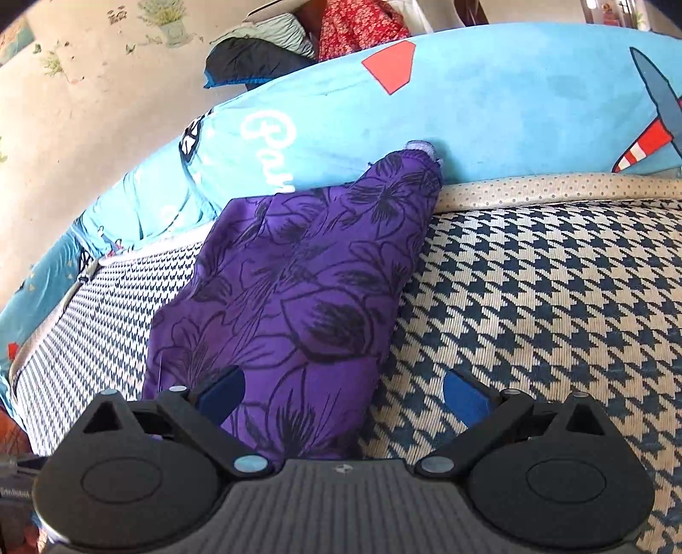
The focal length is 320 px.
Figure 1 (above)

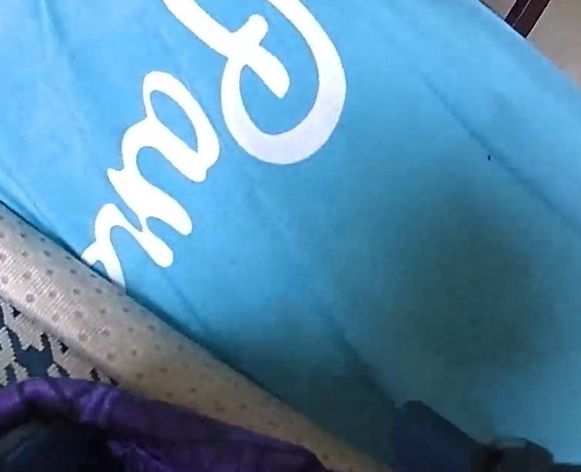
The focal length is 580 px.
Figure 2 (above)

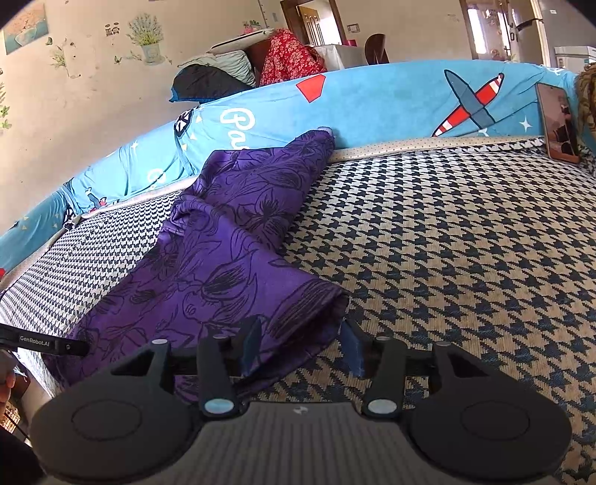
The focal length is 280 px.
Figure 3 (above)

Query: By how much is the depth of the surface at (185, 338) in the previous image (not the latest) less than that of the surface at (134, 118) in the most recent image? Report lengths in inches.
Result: 45.2 in.
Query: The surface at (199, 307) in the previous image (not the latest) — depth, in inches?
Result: 9.0 in.
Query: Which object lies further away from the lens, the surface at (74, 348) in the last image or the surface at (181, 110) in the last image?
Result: The surface at (181, 110) in the last image.
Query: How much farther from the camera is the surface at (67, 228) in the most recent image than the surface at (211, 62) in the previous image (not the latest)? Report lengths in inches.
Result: 22.4 in.
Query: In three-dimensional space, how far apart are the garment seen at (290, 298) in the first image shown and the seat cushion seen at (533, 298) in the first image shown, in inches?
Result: 6.4 in.
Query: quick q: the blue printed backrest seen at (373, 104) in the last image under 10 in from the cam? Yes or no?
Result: No.
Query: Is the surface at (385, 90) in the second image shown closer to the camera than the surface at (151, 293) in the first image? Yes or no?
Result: Yes.
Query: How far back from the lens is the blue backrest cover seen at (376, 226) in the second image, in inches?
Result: 8.2 in.
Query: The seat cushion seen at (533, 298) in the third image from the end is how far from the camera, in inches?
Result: 7.4 in.
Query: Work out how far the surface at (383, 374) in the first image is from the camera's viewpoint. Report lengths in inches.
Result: 8.0 in.
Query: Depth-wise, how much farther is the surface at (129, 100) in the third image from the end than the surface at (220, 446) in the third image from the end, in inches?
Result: 39.2 in.
